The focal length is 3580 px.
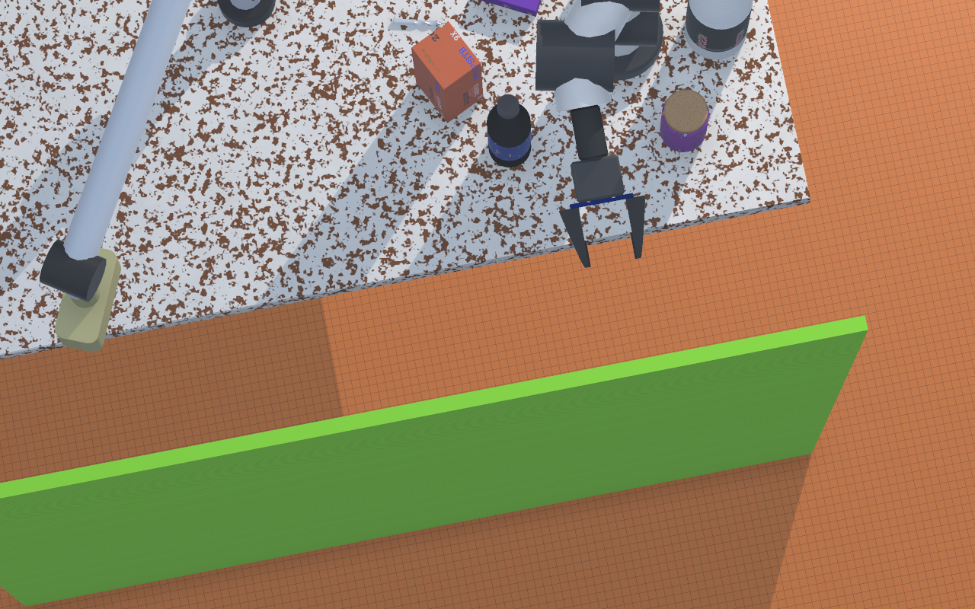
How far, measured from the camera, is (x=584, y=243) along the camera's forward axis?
15.937ft

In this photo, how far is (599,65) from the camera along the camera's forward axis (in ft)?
15.76

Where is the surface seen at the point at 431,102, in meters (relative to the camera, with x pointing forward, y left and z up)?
(5.035, 0.079, 0.284)

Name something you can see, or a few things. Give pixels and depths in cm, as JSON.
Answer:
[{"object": "box", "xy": [447, 71], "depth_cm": 485.7}, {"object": "bottle", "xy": [509, 132], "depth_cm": 485.9}]

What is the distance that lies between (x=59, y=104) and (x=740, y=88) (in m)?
0.96

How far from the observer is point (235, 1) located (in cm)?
500.3

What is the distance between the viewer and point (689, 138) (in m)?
4.94

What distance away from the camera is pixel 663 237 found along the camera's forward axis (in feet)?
19.08

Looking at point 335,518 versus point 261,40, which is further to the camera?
point 335,518

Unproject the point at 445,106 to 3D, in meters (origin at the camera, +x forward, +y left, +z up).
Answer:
(4.939, 0.057, 0.274)

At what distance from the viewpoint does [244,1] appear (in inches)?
196.58

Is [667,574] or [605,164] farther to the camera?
[667,574]

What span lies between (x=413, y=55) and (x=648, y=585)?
1189 millimetres

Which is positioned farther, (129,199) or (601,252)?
(601,252)

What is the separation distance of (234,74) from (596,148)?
0.56 m

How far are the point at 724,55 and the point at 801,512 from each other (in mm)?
991

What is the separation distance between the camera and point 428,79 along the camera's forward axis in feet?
16.13

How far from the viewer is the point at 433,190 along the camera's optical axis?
501.1 centimetres
